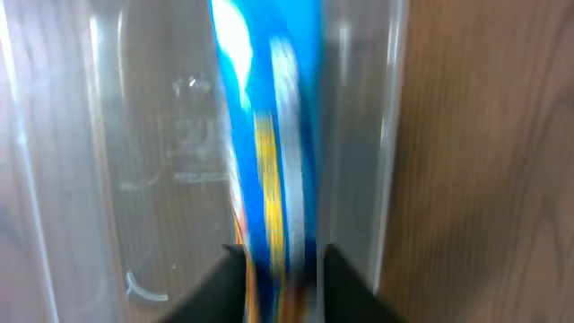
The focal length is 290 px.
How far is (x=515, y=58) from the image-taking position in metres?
0.235

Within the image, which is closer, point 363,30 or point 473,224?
point 363,30

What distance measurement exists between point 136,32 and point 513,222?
34.6 cm

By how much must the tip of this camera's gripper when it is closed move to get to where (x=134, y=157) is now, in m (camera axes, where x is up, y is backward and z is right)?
(0.037, -0.078, -0.090)

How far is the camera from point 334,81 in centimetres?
19.7

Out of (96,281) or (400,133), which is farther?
(400,133)

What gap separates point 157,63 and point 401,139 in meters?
0.175

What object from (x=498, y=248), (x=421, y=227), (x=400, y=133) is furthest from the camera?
(x=498, y=248)

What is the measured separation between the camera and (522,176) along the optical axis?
0.868ft

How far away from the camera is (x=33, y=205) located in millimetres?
164

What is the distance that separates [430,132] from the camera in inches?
8.94

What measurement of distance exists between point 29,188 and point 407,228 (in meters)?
0.261

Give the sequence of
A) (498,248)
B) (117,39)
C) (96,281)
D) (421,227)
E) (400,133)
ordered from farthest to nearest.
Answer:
(498,248)
(421,227)
(400,133)
(96,281)
(117,39)

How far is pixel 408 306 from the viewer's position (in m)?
0.259

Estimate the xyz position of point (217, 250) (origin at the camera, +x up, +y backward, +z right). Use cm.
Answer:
(-6.2, -19.9, -4.6)

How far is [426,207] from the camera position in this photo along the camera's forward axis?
0.241 m

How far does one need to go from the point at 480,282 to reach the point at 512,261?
0.041 meters

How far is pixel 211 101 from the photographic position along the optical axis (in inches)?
7.02

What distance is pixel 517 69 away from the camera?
0.237 metres

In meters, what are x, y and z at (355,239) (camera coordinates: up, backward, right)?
(-0.062, -0.228, 0.056)

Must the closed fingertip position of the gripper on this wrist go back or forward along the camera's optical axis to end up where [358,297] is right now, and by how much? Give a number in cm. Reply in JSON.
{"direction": "back", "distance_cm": 3.3}

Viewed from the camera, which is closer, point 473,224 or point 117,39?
point 117,39

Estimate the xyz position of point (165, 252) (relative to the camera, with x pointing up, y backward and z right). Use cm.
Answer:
(-6.0, -19.0, -7.8)

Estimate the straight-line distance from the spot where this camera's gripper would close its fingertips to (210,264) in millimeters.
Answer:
122

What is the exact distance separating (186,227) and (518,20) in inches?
11.66

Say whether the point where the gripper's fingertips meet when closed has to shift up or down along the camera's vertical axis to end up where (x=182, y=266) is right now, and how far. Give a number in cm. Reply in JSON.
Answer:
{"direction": "down", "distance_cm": 3.6}

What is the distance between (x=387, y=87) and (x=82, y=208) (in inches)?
8.39
